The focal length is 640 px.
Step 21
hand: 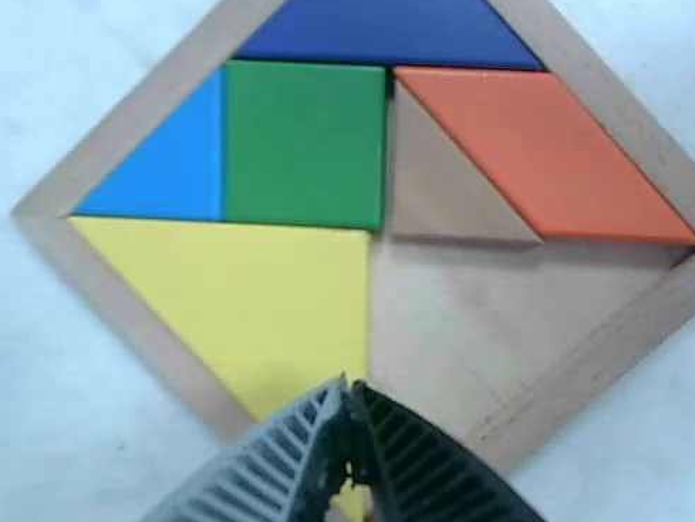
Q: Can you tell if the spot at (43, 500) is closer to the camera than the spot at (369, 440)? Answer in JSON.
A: {"result": false}
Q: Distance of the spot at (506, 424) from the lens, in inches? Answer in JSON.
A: {"result_in": 5.7}
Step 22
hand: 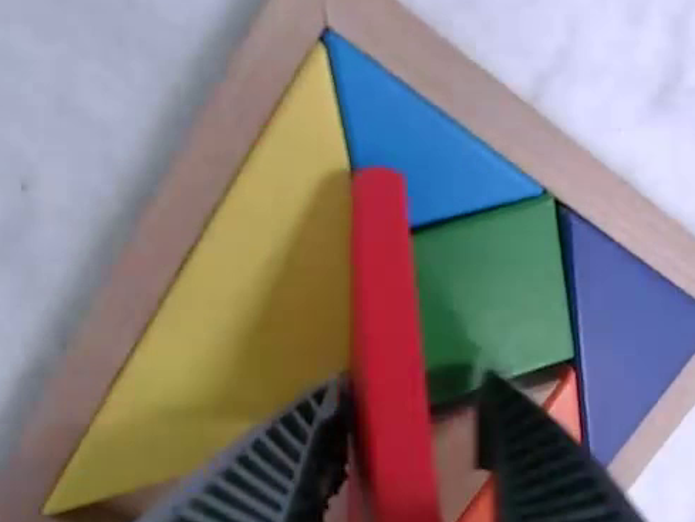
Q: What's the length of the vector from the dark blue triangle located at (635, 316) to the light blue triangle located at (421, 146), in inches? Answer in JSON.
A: {"result_in": 2.4}
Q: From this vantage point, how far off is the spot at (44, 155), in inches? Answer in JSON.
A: {"result_in": 4.5}
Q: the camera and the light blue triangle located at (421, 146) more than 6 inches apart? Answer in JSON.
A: {"result": false}
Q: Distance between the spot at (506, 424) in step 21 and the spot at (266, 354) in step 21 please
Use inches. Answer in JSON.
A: {"result_in": 2.3}
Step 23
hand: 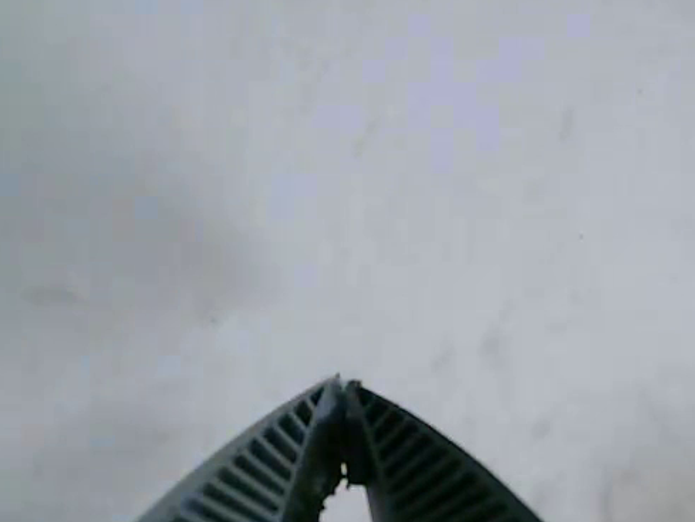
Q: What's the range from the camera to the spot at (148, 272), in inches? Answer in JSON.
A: {"result_in": 6.4}
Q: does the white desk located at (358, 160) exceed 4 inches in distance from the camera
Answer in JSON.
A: {"result": true}
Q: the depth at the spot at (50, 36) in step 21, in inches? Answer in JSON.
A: {"result_in": 6.3}
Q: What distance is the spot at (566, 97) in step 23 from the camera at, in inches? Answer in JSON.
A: {"result_in": 7.5}
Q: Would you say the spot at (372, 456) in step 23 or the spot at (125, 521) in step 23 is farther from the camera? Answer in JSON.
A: {"result": "spot at (125, 521) in step 23"}
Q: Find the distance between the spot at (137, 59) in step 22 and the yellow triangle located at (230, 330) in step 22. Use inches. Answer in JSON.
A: {"result_in": 2.0}
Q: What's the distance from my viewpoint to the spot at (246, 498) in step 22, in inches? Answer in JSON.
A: {"result_in": 3.6}
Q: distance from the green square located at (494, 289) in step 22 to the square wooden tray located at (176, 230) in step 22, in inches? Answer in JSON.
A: {"result_in": 2.4}
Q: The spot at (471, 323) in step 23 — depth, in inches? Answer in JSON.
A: {"result_in": 7.0}
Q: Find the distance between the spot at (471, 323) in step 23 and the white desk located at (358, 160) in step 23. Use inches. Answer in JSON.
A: {"result_in": 2.2}
